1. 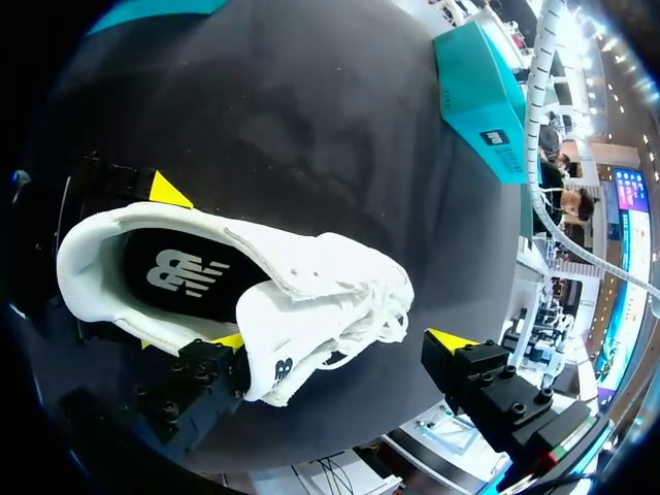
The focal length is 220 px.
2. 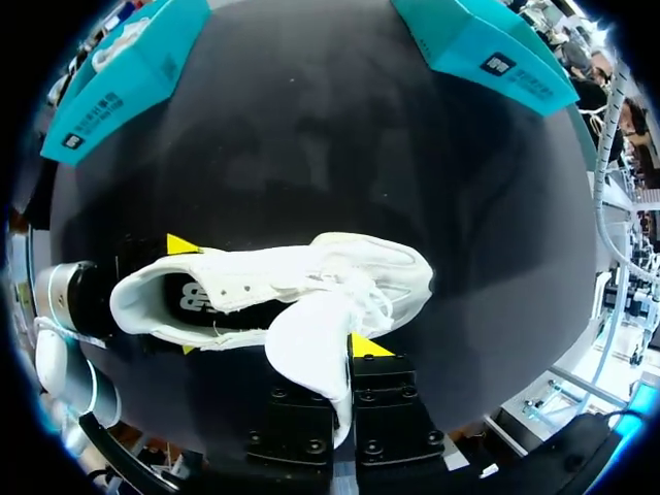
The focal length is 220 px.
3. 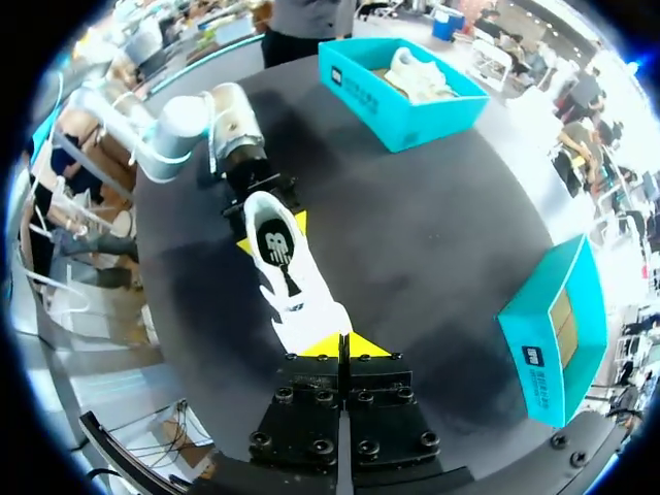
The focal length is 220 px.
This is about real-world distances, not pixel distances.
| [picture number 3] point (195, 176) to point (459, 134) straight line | 0.69 m |
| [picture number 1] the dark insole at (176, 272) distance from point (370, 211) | 0.21 m |
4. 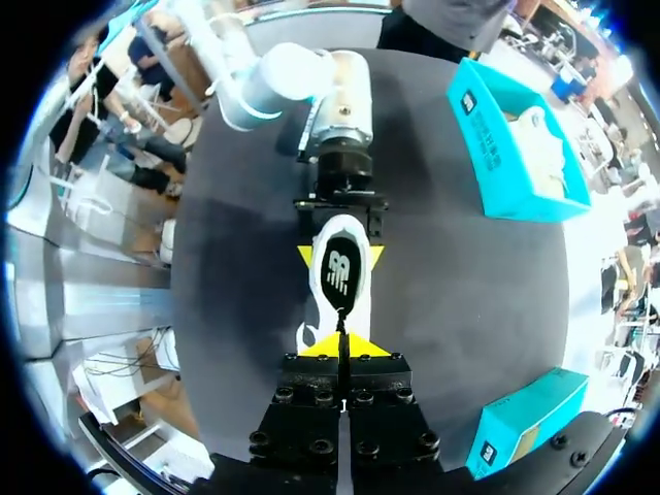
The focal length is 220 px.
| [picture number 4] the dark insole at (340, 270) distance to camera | 0.31 m |
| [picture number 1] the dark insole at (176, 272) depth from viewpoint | 0.11 m |
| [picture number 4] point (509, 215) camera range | 0.35 m |
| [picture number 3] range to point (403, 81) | 0.46 m |
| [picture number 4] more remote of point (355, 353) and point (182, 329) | point (182, 329) |
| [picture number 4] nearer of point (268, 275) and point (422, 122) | point (268, 275) |
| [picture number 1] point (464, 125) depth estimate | 0.31 m |
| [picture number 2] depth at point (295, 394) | 0.07 m |
